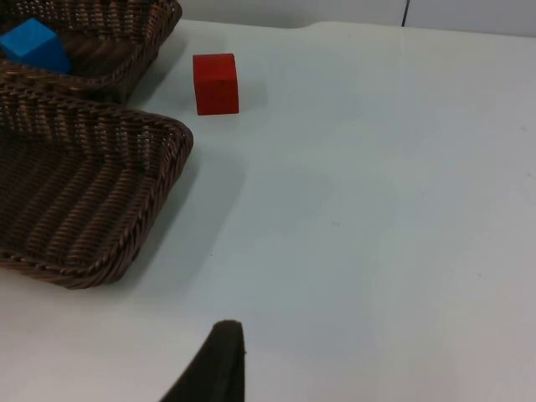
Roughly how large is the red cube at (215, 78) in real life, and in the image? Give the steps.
Actual size ≈ 6.6 cm
Edges: (214, 55), (217, 114)
Apparent size = √((217 − 214)² + (114 − 55)²) = 59 px
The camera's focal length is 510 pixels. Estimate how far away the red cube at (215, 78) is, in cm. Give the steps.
Distance = focal length × actual size ÷ apparent size = 510 × 6.6 ÷ 59 = 57.1 cm
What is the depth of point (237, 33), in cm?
71.4
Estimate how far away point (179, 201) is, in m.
0.511
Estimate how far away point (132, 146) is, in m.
0.511
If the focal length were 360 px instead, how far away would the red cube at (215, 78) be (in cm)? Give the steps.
Distance = focal length × actual size ÷ apparent size = 360 × 6.6 ÷ 59 = 40.3 cm
